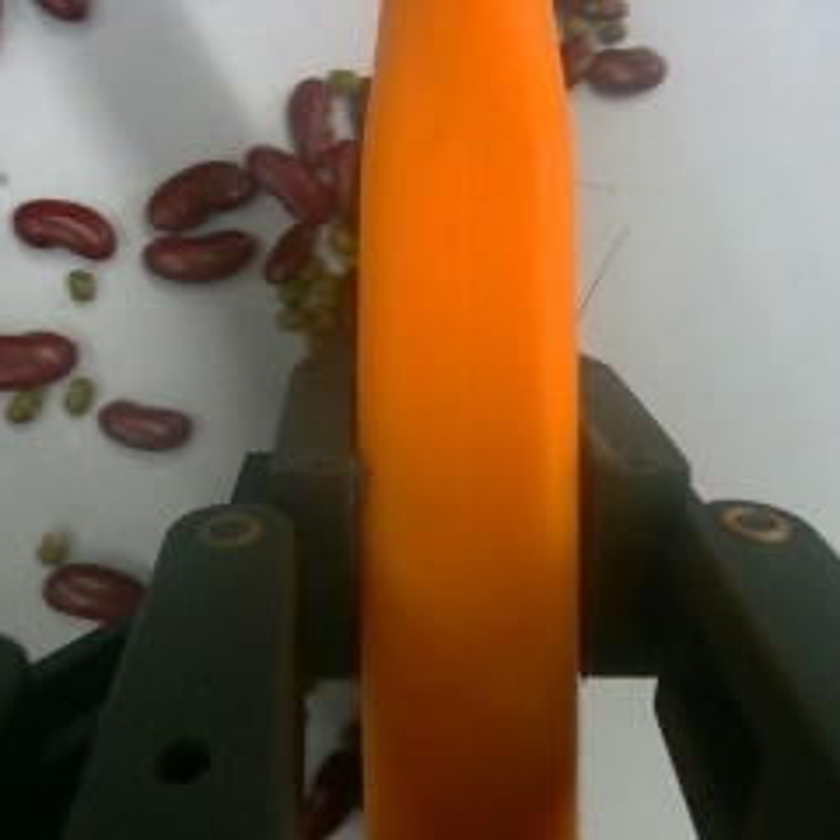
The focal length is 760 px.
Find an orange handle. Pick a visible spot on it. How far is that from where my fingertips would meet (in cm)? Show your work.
Where the fingertips would meet: pixel (451, 464), depth ≈ 11.2 cm
Orange handle: pixel (467, 365), depth ≈ 6.2 cm
Forward = object depth - fingertip depth = 6.2 - 11.2 = -5.0 cm
Right of the fingertips ≈ -0.3 cm
Down from the fingertips ≈ -1.1 cm
Straight-line distance = √(forward² + right² + down²) = √((-5.0)² + (-0.3)² + (-1.1)²) = 5.1 cm
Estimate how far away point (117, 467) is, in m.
0.120
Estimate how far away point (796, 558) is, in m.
0.061
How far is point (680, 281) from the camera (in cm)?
15.5
